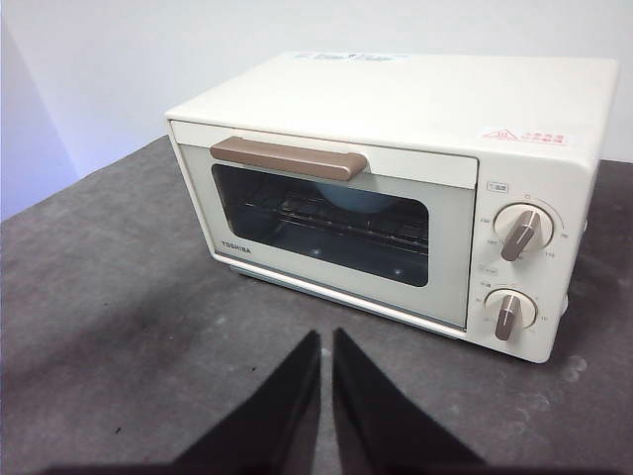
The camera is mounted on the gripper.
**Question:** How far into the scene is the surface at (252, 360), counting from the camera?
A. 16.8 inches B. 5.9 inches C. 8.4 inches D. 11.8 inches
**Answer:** A

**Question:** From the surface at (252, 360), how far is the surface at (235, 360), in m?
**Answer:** 0.017 metres

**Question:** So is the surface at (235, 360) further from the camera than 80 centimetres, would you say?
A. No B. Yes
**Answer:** A

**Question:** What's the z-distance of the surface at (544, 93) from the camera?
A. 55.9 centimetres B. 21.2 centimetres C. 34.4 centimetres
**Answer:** C

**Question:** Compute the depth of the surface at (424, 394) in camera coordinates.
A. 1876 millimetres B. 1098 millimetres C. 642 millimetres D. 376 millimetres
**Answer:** D

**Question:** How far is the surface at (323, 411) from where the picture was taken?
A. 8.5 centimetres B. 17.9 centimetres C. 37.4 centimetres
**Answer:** C

